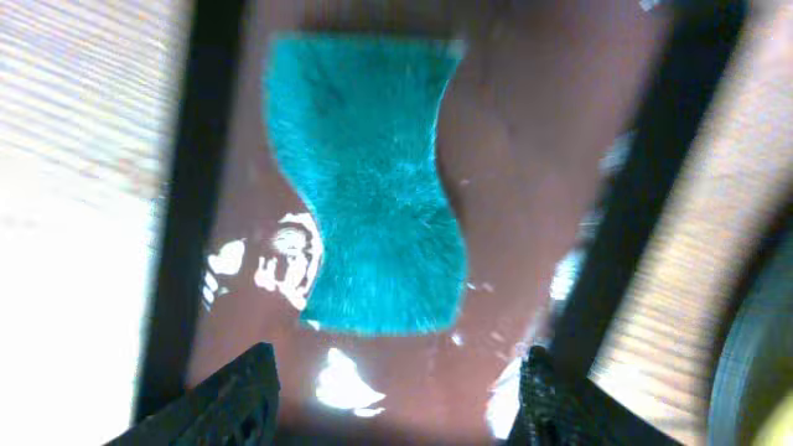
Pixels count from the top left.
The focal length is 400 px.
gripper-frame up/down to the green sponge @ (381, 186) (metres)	up 0.01
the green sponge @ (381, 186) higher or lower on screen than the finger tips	higher
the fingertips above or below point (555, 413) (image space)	above
